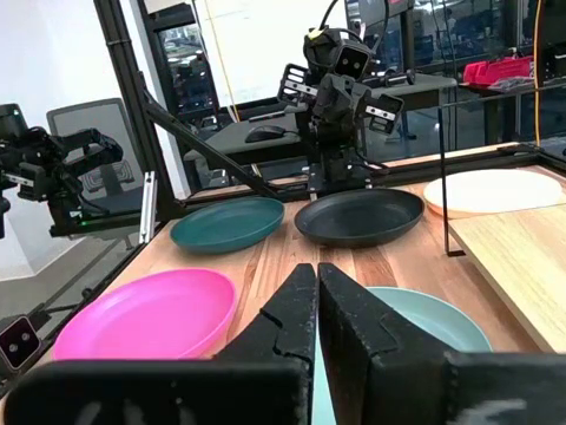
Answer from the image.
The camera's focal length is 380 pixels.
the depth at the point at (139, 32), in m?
I'd estimate 3.442 m.
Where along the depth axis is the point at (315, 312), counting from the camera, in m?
Looks like 0.075 m.
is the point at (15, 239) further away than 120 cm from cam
yes
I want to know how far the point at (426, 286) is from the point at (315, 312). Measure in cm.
About 39.1 cm apart.
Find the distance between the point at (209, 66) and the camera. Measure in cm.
About 336.7 cm.
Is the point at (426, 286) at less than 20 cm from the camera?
no
